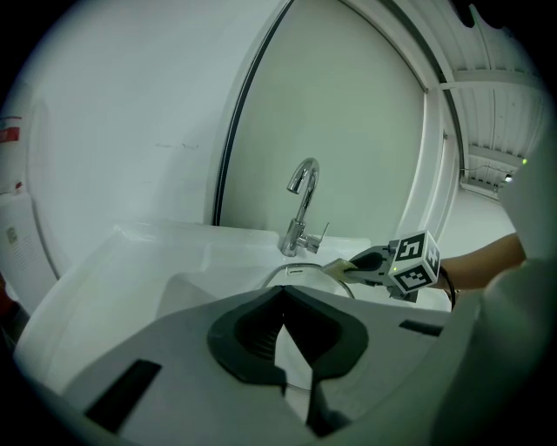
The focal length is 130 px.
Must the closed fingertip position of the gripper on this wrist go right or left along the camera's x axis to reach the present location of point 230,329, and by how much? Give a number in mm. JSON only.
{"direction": "left", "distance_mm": 31}

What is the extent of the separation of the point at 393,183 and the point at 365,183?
377 millimetres

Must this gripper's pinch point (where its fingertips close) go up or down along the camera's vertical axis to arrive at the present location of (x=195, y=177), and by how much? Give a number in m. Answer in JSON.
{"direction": "up", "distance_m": 0.165}

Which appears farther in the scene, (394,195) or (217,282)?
(394,195)

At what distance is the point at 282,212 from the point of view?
55.6 centimetres

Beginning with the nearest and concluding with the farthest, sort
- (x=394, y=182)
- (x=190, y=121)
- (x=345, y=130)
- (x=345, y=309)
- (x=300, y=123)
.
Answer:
(x=345, y=309) → (x=190, y=121) → (x=300, y=123) → (x=345, y=130) → (x=394, y=182)

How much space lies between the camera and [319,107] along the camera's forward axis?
446mm

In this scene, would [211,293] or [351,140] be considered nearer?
[211,293]

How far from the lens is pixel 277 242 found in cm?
40.8

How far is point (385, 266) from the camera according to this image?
0.709 feet

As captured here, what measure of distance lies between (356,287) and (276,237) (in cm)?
36.7

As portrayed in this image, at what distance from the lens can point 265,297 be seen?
0.085m

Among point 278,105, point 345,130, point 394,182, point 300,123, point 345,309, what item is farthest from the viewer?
point 394,182

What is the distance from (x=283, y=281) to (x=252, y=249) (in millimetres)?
123

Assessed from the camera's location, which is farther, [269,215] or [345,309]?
[269,215]

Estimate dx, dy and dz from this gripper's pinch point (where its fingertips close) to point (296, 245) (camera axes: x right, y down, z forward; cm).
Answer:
(4.0, 1.3, 26.3)

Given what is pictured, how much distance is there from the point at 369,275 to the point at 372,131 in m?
0.790

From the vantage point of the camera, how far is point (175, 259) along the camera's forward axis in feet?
0.817

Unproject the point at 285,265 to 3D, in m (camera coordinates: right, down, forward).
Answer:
(0.015, 0.115, 0.342)

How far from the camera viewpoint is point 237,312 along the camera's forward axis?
65 mm

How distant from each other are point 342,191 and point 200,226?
642mm

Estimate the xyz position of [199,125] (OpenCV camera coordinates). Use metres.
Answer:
(-0.190, -0.230, 0.243)

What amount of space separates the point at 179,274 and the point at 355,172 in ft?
2.692

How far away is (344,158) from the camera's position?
569mm

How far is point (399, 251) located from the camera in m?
0.190

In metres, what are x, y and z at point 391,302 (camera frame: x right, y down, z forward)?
(0.370, 0.267, 0.317)

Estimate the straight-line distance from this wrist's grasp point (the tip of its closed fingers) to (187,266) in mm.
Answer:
253
